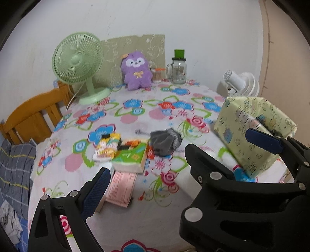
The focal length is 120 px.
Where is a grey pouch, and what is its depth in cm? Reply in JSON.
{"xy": [164, 141], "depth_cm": 21.9}
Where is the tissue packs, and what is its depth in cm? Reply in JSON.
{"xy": [120, 153], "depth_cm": 20.4}
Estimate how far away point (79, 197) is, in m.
0.064
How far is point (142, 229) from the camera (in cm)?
13.2
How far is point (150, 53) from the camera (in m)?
0.557
